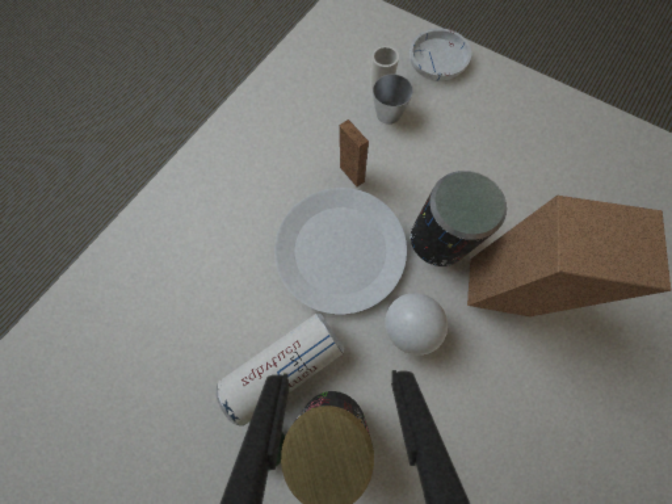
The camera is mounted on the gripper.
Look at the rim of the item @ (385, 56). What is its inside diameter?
Around 31mm
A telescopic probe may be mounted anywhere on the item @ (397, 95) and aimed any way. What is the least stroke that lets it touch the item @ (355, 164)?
Around 75mm
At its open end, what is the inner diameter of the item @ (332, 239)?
Around 164mm
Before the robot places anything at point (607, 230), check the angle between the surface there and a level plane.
Around 0°
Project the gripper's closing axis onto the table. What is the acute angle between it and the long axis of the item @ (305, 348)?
Around 33°
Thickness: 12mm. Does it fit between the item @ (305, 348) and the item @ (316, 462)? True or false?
True
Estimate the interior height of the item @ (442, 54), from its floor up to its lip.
Around 12mm
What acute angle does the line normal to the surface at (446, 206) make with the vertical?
Around 0°
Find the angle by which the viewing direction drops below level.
Around 73°
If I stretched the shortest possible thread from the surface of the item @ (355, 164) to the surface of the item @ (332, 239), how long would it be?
Around 9mm
